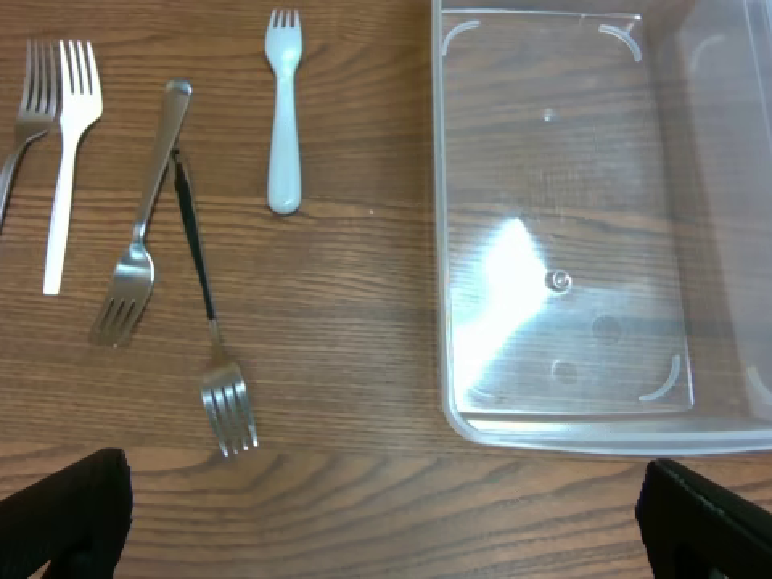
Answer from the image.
> If a tag for the gripper must sit beside it facing away from the metal fork at pixel (37, 110), should it go on the gripper's right or left side? Return JSON.
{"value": "right"}
> Is there more horizontal room between the white fork at pixel (81, 73) and the left edge of the photo than between it and the right edge? Return JSON.
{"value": "no"}
